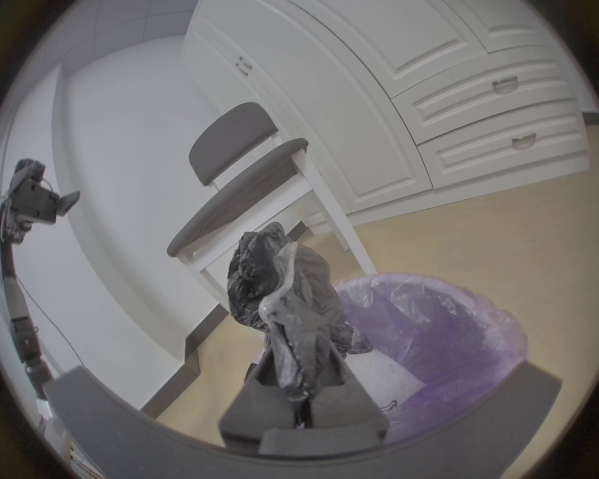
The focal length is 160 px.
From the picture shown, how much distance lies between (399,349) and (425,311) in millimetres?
78

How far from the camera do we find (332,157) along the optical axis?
2.242ft

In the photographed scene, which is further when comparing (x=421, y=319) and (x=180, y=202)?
(x=180, y=202)

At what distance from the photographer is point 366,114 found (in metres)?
0.47

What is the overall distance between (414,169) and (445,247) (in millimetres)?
314

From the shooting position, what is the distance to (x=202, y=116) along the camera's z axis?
871mm

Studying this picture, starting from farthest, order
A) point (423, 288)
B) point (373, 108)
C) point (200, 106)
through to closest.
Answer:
point (200, 106), point (373, 108), point (423, 288)

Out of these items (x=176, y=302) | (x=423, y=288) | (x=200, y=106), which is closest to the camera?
(x=423, y=288)

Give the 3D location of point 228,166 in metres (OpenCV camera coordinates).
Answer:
(-0.288, -0.301, 0.593)

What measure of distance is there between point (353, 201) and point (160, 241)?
3.577ft

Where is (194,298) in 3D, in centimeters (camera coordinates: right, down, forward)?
(-62.3, 34.9, 82.6)

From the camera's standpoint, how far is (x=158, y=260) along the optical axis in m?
0.73

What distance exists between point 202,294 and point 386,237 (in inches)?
40.55

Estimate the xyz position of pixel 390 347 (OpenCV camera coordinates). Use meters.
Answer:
(0.113, 0.132, 0.160)

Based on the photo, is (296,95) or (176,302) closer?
(296,95)

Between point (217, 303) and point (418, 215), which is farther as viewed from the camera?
point (217, 303)

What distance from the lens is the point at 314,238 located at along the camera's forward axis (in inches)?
44.01

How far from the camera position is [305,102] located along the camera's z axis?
56.0 cm

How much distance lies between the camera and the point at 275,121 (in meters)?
0.70

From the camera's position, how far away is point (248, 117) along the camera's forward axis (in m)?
0.52

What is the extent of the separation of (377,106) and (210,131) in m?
0.65

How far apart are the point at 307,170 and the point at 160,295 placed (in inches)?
40.04

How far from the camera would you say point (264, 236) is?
0.275ft
